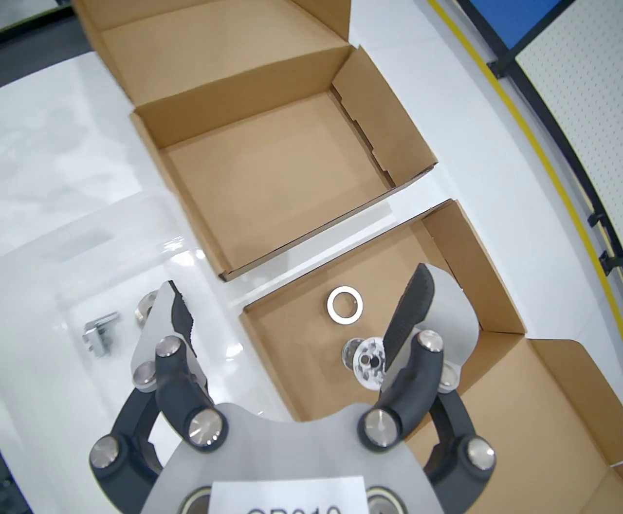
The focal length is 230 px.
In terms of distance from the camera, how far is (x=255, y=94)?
31.1cm

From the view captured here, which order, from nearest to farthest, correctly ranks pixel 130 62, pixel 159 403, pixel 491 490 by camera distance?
pixel 159 403, pixel 491 490, pixel 130 62

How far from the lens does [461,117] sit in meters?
0.93

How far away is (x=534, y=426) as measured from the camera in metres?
0.25

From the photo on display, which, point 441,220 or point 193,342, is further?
point 441,220

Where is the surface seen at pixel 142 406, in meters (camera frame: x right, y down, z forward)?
(-0.053, 0.048, 0.073)

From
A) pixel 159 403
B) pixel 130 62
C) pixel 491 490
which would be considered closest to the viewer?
pixel 159 403

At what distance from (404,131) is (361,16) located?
1094 mm

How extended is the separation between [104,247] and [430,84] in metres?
1.24

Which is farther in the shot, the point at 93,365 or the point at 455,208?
the point at 455,208

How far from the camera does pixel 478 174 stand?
873mm

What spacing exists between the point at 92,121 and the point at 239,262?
0.945ft

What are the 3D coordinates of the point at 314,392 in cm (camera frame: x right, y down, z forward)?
(0.9, 17.2, 29.5)

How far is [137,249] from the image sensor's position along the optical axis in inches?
11.09

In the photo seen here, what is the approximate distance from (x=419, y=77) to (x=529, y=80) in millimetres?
725

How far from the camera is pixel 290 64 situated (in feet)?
0.99

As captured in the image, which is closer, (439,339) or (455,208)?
(439,339)

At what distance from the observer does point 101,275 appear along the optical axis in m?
0.27

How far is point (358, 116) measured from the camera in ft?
1.16

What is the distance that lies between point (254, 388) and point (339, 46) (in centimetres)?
47.3

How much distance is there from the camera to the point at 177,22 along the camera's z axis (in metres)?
0.32

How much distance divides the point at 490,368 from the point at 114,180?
528 mm

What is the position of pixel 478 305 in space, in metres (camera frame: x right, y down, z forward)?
(0.249, 0.072, 0.334)
